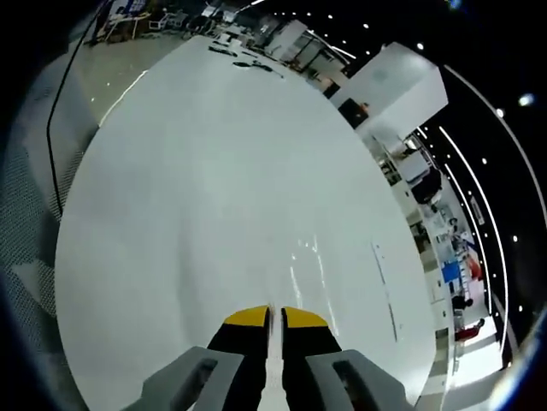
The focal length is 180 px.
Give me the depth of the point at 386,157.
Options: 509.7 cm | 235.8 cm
235.8 cm
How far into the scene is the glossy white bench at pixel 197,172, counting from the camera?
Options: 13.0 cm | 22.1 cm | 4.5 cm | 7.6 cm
22.1 cm
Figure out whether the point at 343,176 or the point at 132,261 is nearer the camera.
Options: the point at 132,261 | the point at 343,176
the point at 132,261
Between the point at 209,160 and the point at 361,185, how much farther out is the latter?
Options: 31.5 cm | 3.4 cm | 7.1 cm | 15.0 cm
31.5 cm
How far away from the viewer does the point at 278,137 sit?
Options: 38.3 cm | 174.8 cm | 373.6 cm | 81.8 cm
38.3 cm
